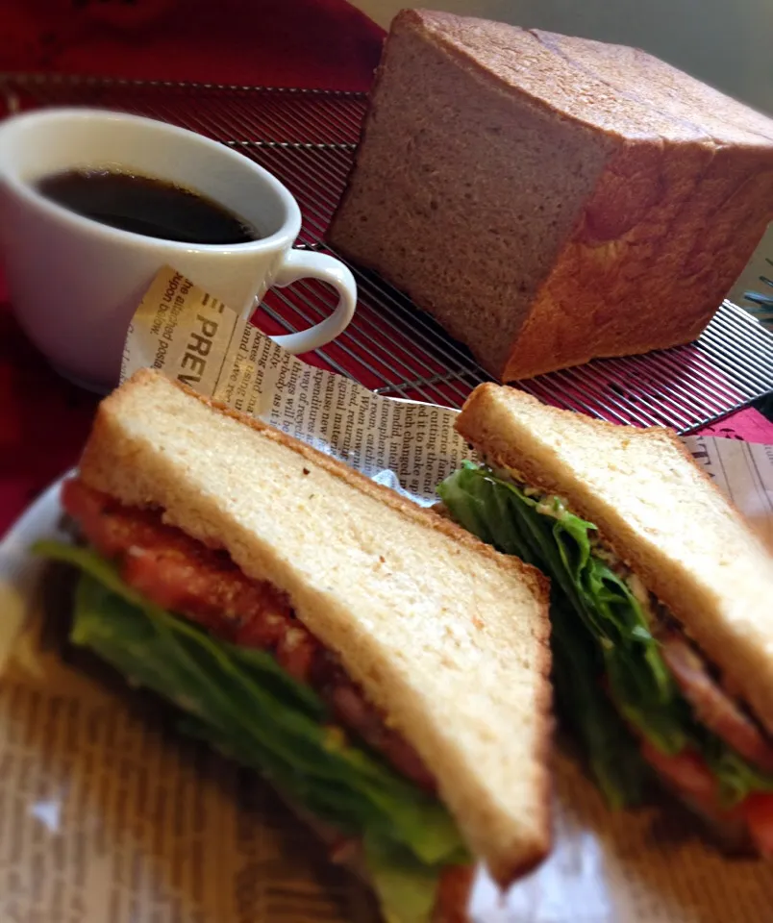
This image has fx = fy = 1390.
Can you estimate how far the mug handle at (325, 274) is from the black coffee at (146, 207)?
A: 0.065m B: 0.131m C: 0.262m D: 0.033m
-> A
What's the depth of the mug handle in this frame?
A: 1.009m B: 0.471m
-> B
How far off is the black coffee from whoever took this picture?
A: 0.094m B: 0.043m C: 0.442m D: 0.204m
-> C
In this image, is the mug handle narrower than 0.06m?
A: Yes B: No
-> A
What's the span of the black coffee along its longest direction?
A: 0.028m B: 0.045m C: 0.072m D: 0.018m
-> C
